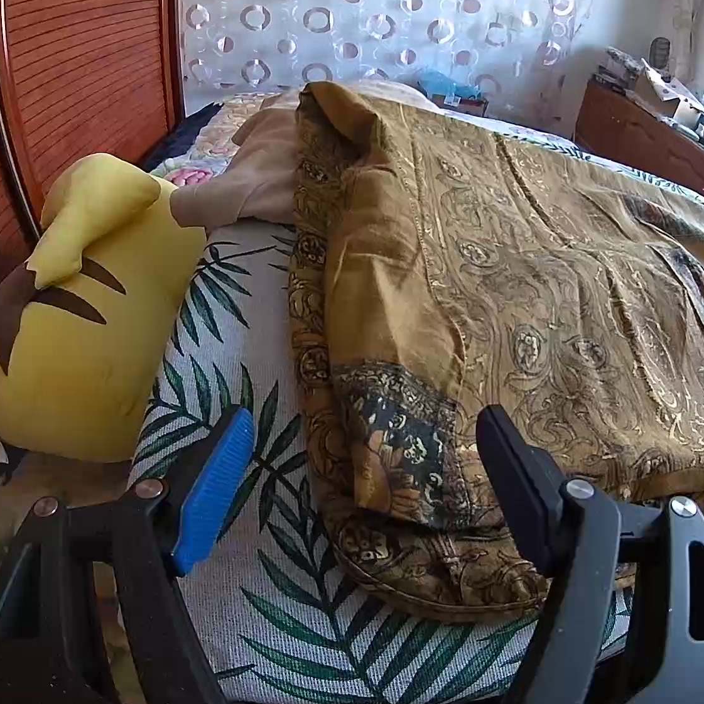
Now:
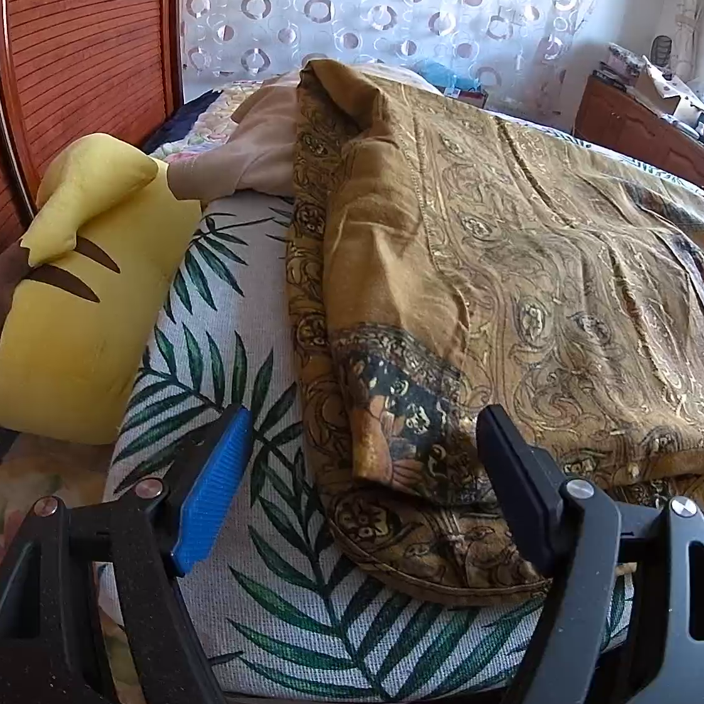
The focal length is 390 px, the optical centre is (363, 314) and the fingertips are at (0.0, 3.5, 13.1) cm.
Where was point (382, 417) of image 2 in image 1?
[381, 450]
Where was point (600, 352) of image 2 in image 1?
[595, 376]
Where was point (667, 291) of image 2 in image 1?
[664, 308]
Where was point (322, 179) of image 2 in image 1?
[322, 208]
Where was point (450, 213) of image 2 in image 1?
[448, 241]
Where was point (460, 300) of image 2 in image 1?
[456, 333]
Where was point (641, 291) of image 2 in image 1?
[638, 310]
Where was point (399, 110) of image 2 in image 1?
[396, 136]
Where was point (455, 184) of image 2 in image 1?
[453, 210]
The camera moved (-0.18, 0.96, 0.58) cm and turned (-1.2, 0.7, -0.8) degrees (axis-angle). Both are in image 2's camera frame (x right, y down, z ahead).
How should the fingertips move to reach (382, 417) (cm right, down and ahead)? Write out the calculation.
Match in image 1: (381, 450)
Lens distortion: too large to triangulate
Depth by eye ≈ 10.6 cm
Right of the camera = (x - centre x) * depth / focal length = (382 - 363) * 10.6 / 390 = 0.5 cm
Down from the camera = (y - centre y) * depth / focal length = (417 - 314) * 10.6 / 390 = 2.8 cm
From the fingertips = (right, down, depth) - fingertips = (0.5, 2.8, 10.6) - (0.0, 3.5, 13.1) = (0.5, -0.7, -2.5) cm
Is that point where the fingertips would close? maybe
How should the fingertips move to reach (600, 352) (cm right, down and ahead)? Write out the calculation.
Match in image 1: (595, 376)
Lens distortion: too large to triangulate
Depth by eye ≈ 13.6 cm
Right of the camera ≈ 9.6 cm
Down from the camera ≈ 1.5 cm
From the fingertips = (right, down, depth) - fingertips = (9.6, 1.5, 13.6) - (0.0, 3.5, 13.1) = (9.6, -2.0, 0.5) cm
Is that point where the fingertips would close? no
